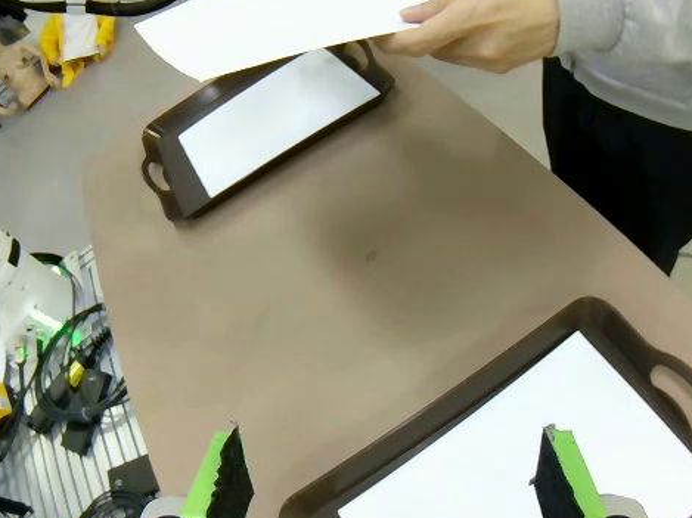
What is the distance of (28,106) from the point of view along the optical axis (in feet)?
11.552

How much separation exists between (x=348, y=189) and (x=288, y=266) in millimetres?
131

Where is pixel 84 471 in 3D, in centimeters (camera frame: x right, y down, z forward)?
(-44.1, 34.4, 76.5)

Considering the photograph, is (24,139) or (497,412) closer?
(497,412)

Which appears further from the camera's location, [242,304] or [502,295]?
[242,304]

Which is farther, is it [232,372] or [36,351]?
[36,351]

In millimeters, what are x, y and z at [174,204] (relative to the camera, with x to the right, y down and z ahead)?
(-264, -85, 792)

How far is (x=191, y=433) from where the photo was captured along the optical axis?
0.584 metres

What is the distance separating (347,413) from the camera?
0.539 metres

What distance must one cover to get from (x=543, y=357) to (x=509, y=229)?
0.165 metres

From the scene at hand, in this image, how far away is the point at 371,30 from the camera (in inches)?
14.96

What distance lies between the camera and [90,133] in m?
2.869

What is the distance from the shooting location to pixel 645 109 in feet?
1.951

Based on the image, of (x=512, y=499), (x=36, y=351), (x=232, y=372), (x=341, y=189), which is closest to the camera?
(x=512, y=499)

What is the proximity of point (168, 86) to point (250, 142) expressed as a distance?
2318mm

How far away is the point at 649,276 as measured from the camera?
506mm

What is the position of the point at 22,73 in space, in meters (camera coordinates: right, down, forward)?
(-2.438, -1.399, 3.319)

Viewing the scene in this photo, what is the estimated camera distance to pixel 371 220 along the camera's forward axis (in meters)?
0.663

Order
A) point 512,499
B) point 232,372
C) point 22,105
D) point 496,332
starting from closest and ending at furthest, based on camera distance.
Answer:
point 512,499 → point 496,332 → point 232,372 → point 22,105

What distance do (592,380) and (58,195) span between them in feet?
9.456

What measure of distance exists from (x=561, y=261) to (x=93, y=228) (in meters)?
0.736

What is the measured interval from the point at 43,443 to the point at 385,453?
69.3cm

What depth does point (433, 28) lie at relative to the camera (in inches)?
14.04
